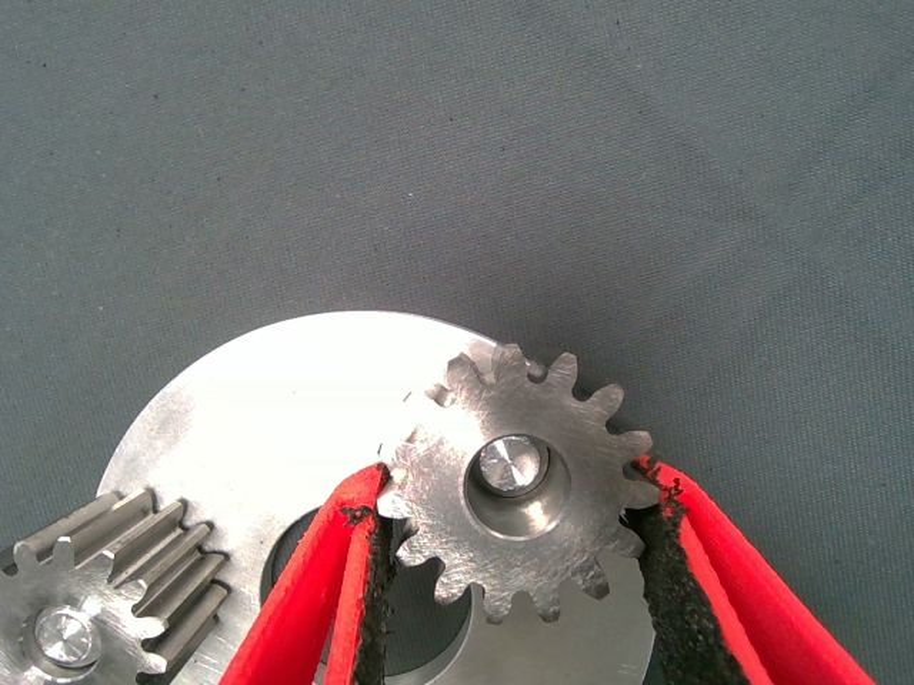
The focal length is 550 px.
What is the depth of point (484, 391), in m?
0.08
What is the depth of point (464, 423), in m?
0.08
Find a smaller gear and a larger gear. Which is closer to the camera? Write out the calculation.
Smaller gear: pixel (109, 592), depth ≈ 10.4 cm
Larger gear: pixel (529, 538), depth ≈ 7.8 cm
Compare the depths: 7.8 < 10.4
Closer: larger gear
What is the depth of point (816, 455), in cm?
12.9
